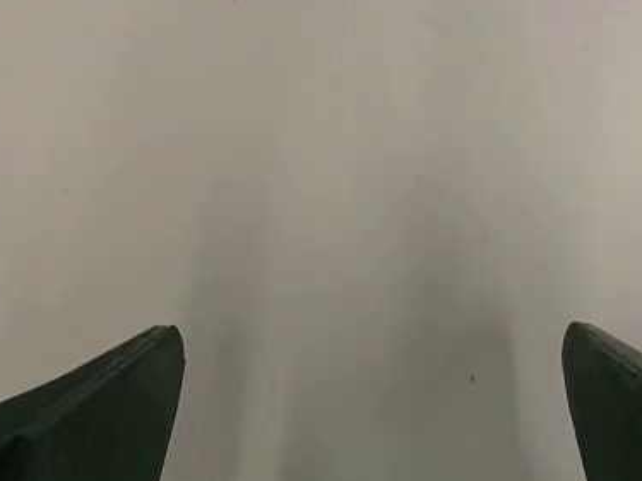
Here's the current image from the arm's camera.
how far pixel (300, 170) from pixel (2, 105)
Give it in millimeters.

Around 113 mm, point to point.

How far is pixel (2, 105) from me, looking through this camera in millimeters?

Roughly 241 mm from the viewpoint.

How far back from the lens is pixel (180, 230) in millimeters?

211 mm from the camera.

